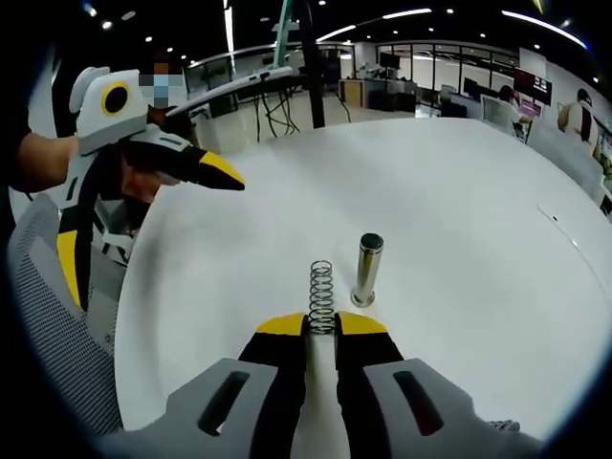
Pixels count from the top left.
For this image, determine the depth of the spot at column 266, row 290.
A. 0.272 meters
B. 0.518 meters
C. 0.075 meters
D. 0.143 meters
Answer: D.
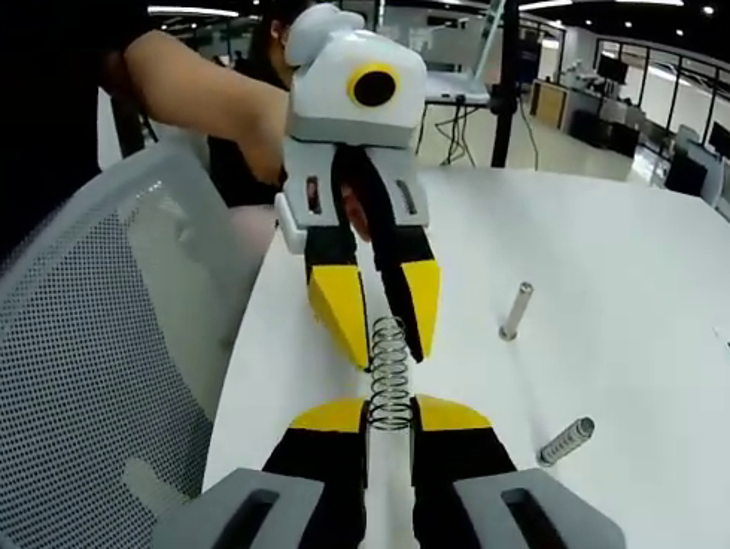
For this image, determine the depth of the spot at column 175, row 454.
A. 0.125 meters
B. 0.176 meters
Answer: B.
